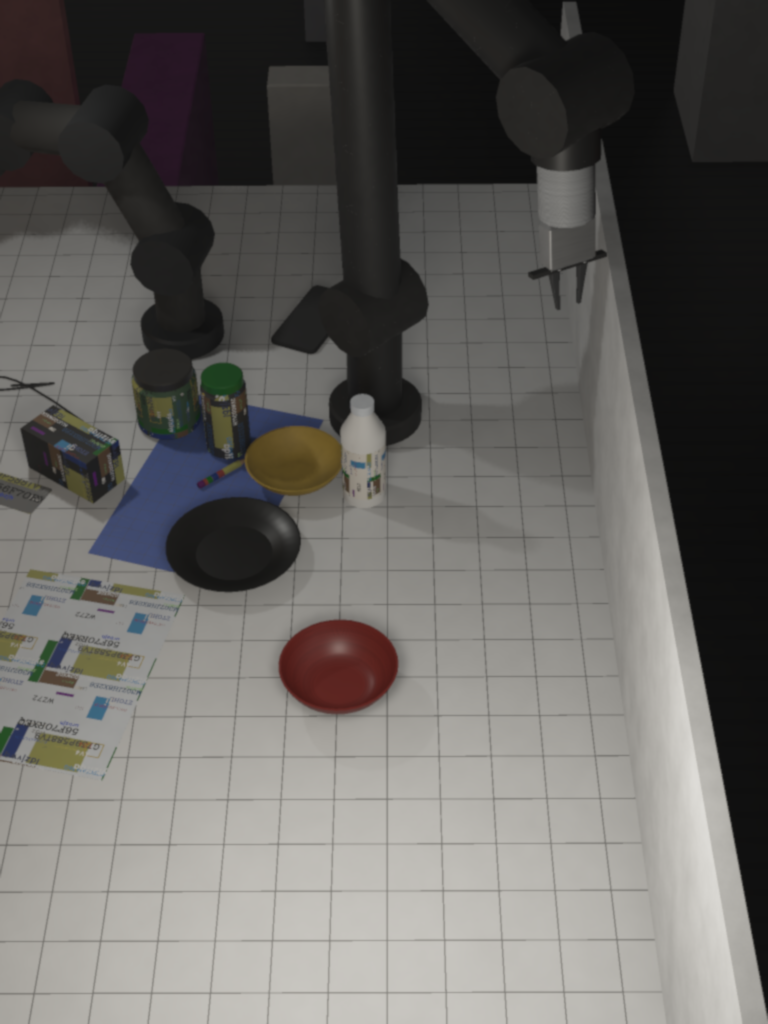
- Straight-line distance, the jar seen at (166, 394) to the pen seen at (220, 473)?
- Best guess: 13 centimetres.
- Between the spot at pixel (98, 1011) and the bowl seen at (338, 666), which is at greater depth?
- The bowl seen at (338, 666) is deeper.
- Where along the depth axis is the pen seen at (220, 473), counting from the camera?
- Somewhere near 216 centimetres.
- What is the true 3D distance from the spot at pixel (98, 1011) to the spot at pixel (404, 298)?
- That's roughly 98 centimetres.
- How much distance separates the camera from the spot at pixel (404, 298)?
- That's 209 centimetres.
